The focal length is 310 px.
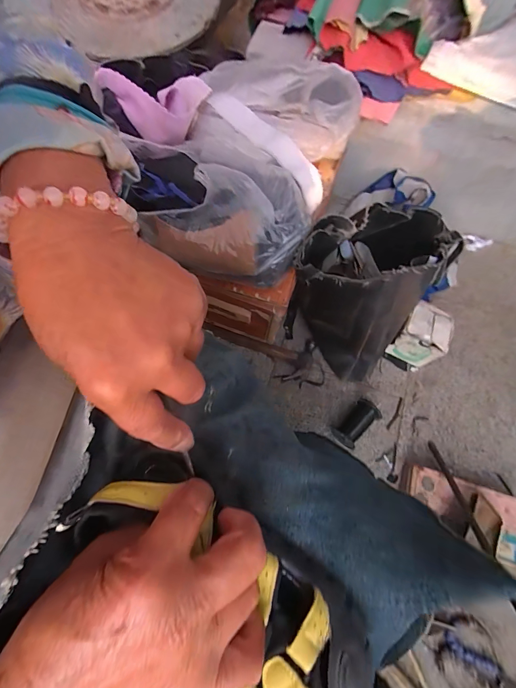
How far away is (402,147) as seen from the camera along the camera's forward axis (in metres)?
0.71

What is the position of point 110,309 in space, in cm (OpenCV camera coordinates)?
(-6.7, -1.6, 14.2)

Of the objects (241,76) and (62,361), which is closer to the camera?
(62,361)

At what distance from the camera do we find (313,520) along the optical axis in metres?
0.21

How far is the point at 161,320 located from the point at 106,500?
0.11 meters

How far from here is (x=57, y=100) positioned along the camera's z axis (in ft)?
0.54

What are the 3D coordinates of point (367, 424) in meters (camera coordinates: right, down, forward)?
(0.224, 0.164, 0.640)

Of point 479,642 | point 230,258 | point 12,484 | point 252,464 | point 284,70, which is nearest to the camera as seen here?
point 12,484

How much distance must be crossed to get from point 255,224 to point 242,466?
0.33 metres

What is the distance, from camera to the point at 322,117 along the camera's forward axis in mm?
566

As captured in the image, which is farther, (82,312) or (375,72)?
(375,72)

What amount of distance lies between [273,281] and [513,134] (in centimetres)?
56.6

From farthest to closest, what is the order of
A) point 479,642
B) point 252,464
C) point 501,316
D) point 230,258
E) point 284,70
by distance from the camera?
1. point 501,316
2. point 284,70
3. point 479,642
4. point 230,258
5. point 252,464

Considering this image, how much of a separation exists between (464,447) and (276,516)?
0.60 meters

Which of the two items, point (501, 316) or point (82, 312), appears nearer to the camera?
point (82, 312)

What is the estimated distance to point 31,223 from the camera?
0.469 ft

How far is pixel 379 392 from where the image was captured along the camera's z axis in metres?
0.69

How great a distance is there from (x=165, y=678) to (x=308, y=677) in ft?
0.28

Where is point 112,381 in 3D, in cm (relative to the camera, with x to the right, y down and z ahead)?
(-6.5, 1.7, 14.1)

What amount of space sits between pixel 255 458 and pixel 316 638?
105 millimetres

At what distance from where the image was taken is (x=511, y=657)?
512mm

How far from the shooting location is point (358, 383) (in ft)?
2.30

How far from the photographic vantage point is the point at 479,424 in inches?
26.24
